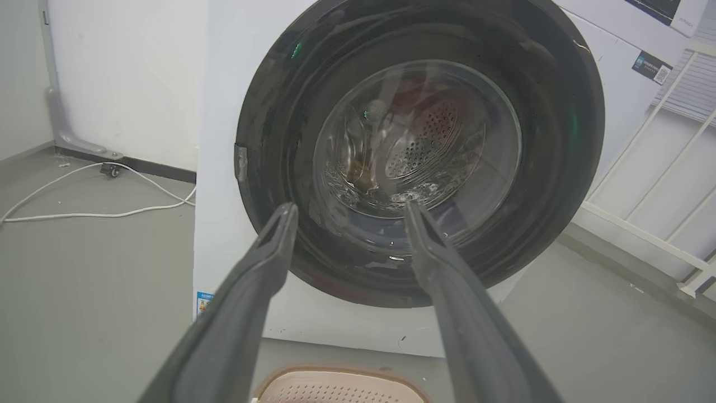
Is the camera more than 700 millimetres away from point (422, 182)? no
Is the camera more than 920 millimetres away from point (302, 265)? no
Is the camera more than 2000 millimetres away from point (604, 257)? no
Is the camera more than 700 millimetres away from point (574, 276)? yes
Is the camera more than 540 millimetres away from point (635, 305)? yes
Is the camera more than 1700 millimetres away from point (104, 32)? no
